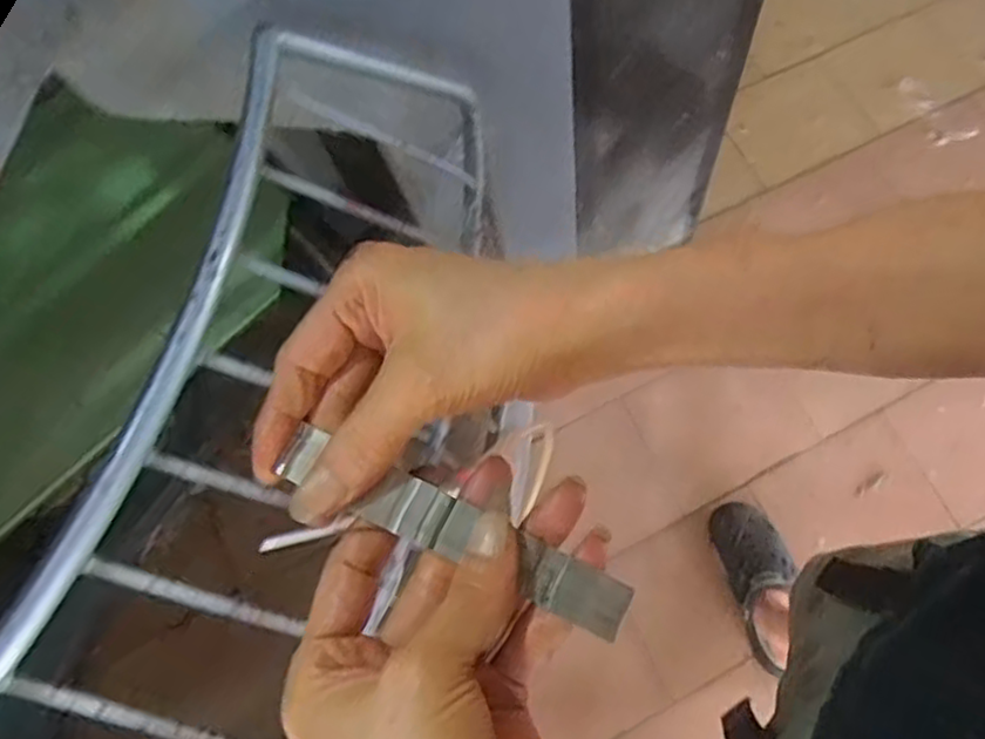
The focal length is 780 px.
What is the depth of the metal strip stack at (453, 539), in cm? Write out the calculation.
Endpoints: (285, 450), (627, 613)
Actual span: about 14.1 cm
Span in the image = sqrt((627 - 285)^2 + (613 - 450)^2) = 379 px
Distance from the camera = focal length * actual span / span in the image = 780 * 14.1 / 379 = 29.0 cm
